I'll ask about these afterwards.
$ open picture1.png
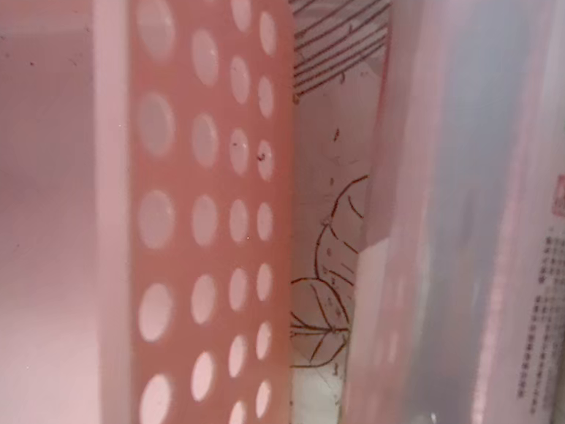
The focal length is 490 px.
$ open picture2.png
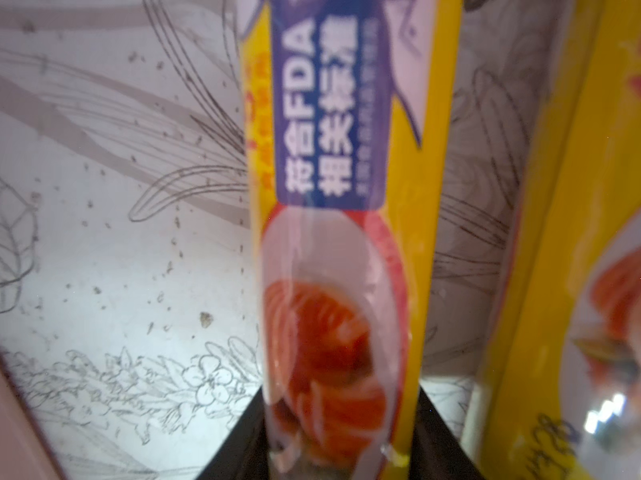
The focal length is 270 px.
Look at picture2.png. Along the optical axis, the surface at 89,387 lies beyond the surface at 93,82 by 35 mm.
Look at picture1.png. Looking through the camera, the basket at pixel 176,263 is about 99 mm away.
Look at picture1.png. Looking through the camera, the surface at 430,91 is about 97 mm away.
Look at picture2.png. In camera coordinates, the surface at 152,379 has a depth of 118 mm.
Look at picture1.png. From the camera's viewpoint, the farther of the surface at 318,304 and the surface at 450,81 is the surface at 318,304.
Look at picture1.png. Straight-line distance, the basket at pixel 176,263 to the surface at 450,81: 62 mm.
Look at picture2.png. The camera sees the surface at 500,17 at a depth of 69 mm.
